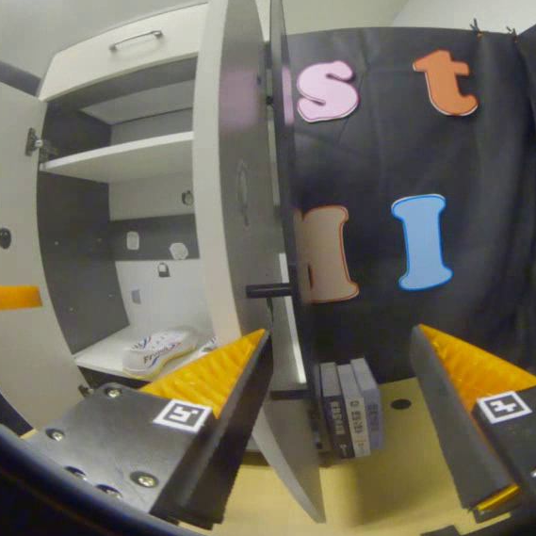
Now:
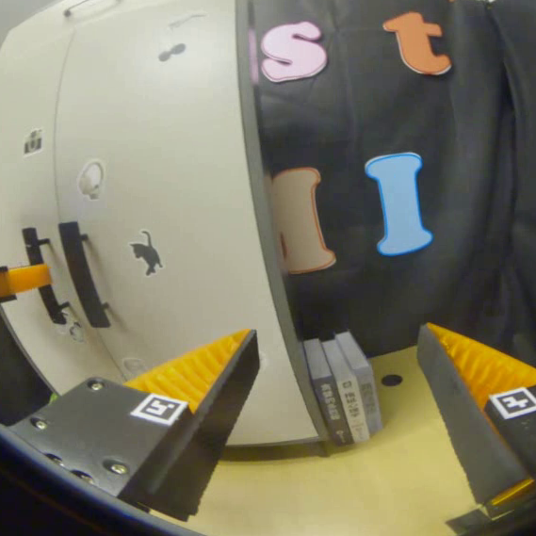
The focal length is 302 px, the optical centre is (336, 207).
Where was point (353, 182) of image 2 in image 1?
[380, 221]
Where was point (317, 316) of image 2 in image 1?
[337, 343]
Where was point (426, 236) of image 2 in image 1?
[446, 273]
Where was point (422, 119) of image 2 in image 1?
[448, 160]
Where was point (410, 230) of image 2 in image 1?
[431, 267]
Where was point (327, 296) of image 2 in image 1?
[348, 325]
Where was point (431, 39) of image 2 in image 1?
[459, 78]
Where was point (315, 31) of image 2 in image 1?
[347, 71]
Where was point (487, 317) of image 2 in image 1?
[502, 350]
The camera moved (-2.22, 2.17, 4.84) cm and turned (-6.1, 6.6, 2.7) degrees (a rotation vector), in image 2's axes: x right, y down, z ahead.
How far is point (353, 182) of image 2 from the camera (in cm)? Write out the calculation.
Match in image 1: (380, 221)
Lens distortion: small
Corrected for the turn = (380, 221) rotated by (6.1, -6.6, -2.7) degrees = (345, 188)
Shift in x = 345 - 353 = -8 px, too small to triangulate
Estimated depth: about 81.3 cm
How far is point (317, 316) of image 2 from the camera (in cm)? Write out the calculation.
Match in image 1: (337, 343)
Lens distortion: too large to triangulate
Estimated depth: about 82.5 cm
